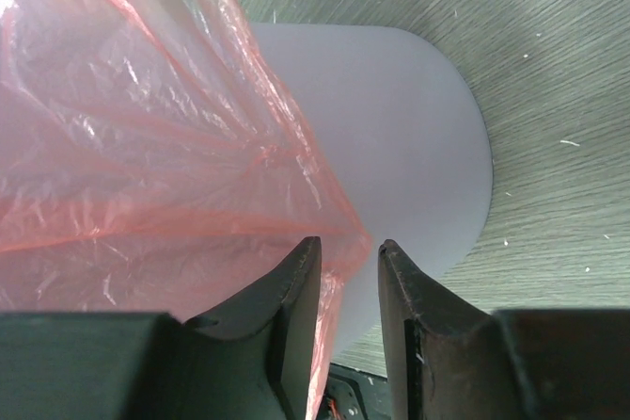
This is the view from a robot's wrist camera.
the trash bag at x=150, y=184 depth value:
12 centimeters.
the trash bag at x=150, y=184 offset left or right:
Left: 6 centimeters.
